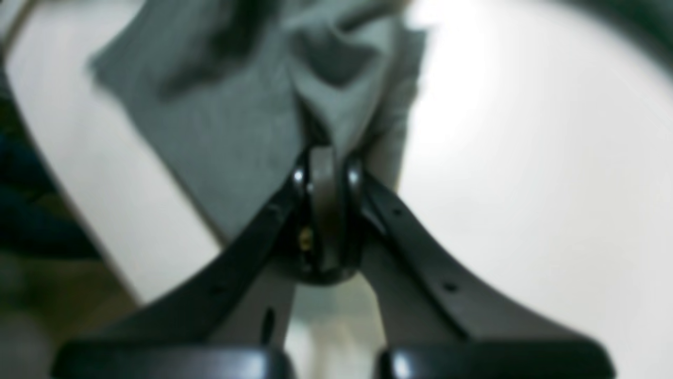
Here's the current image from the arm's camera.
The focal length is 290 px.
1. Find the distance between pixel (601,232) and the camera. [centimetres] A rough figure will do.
~11 cm
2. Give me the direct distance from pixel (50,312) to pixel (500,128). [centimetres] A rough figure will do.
~161 cm
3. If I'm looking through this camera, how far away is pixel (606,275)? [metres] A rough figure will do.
~0.11 m
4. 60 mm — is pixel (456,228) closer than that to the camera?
no
